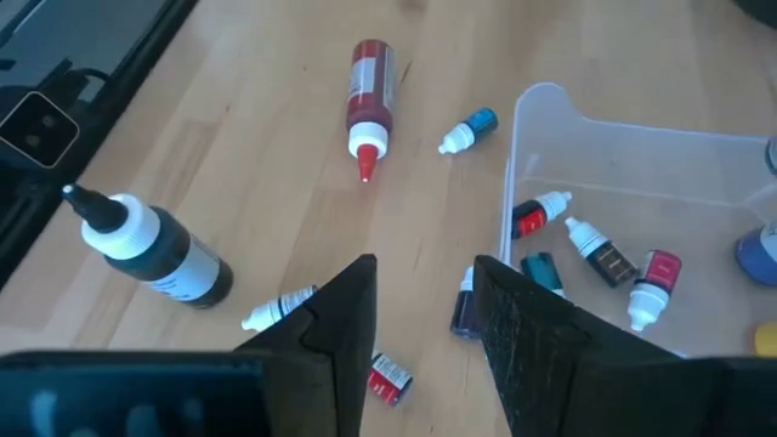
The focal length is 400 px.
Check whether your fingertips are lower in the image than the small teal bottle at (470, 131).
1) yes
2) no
1
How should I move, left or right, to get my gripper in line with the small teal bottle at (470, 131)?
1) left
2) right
2
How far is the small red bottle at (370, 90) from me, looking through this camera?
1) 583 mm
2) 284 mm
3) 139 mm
2
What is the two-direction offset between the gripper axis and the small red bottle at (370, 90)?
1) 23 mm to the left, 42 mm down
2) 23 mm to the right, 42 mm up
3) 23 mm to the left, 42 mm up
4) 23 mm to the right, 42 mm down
3
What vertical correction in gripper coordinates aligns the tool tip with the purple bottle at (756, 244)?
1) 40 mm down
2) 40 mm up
1
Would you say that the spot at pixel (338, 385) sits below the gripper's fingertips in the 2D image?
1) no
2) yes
2
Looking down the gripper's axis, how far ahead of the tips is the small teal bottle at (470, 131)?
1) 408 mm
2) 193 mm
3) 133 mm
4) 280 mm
2
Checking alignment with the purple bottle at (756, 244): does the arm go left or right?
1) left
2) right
2
